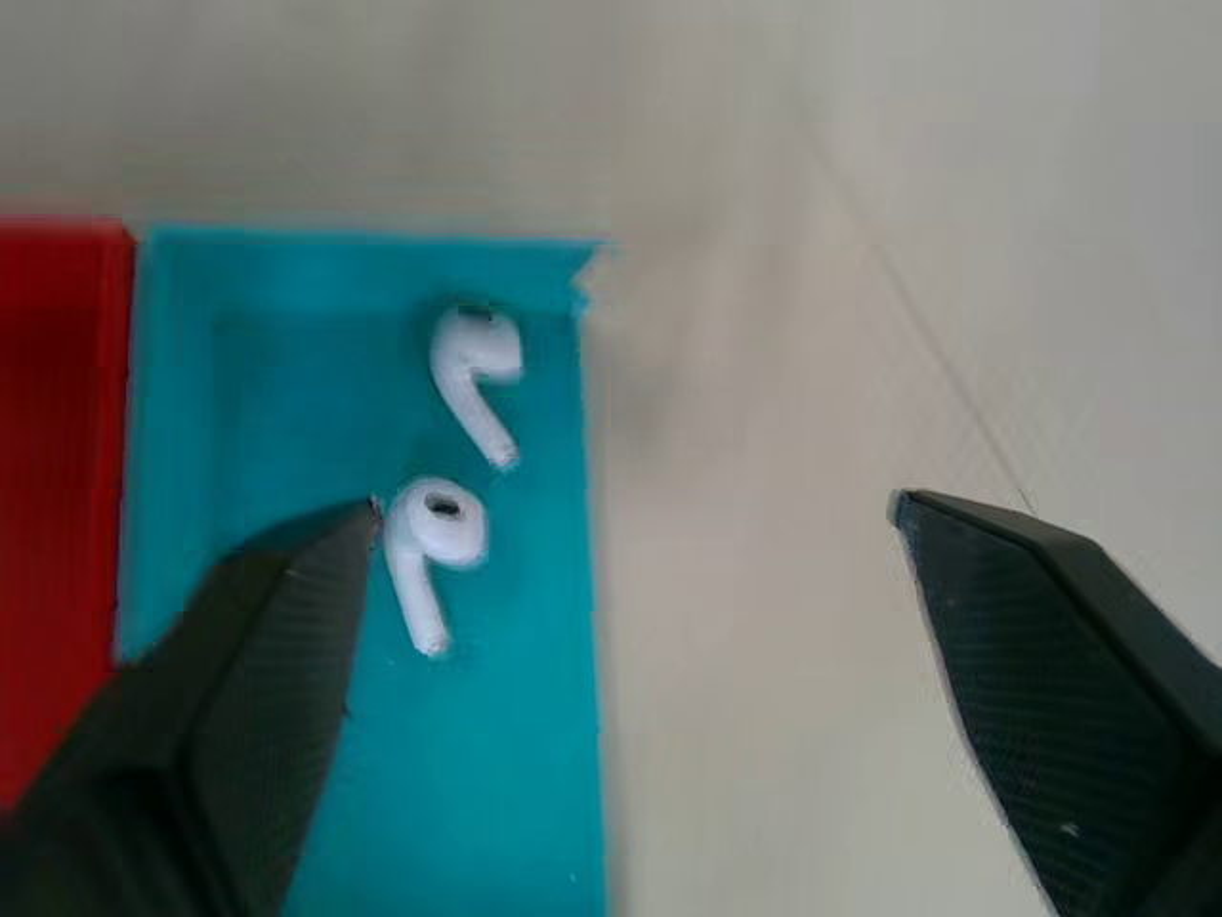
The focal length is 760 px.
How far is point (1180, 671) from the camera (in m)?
0.061
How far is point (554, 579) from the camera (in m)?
0.172
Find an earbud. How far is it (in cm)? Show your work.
Location: (413, 545)
Endpoints: (436, 478), (436, 656)
Size in pixels = 656 - 478 = 178 px
True size ~ 3.7 cm
Distance from the camera = focal length * true size / size in pixels = 760 * 3.7 / 178 = 15.8 cm
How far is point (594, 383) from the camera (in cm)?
18.7
